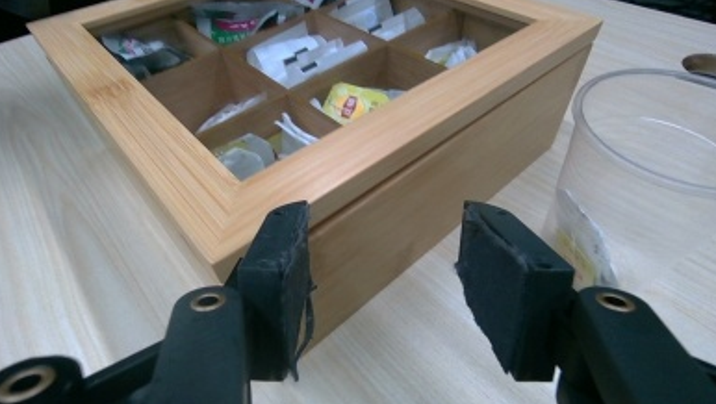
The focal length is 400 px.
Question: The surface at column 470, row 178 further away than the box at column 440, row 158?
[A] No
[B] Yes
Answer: B

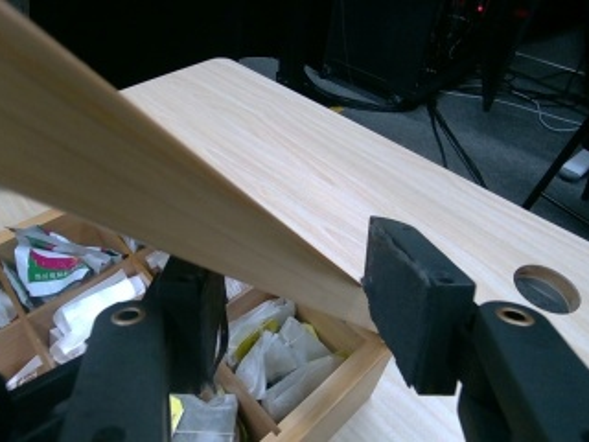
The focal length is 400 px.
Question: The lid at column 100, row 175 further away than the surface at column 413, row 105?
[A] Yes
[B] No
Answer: B

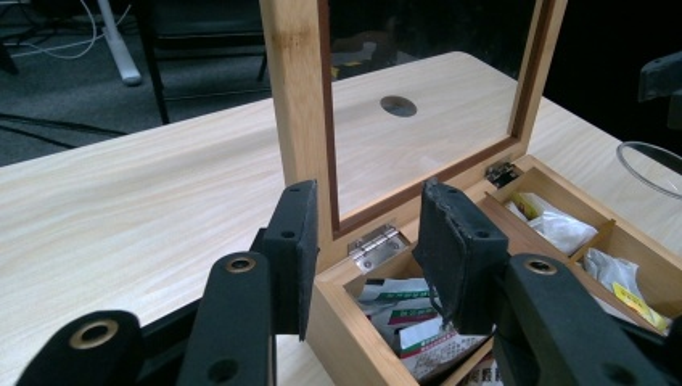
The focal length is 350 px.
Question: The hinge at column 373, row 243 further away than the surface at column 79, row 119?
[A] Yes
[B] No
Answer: B

